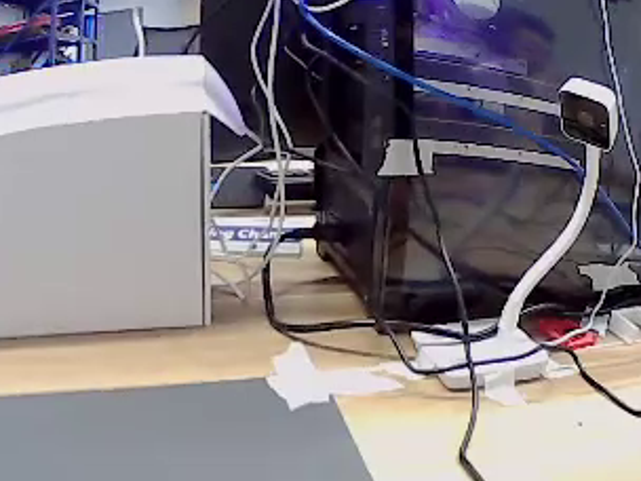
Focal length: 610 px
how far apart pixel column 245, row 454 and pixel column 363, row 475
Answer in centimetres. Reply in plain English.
Close to 7.5cm.
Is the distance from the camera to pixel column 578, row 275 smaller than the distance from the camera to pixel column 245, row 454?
Nope.
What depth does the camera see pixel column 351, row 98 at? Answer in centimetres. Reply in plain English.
Pixel column 351, row 98 sits about 53.1cm away.
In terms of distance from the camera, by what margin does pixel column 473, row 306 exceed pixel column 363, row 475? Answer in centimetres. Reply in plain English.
20.5cm, approximately.
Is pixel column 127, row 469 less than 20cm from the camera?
Nope.
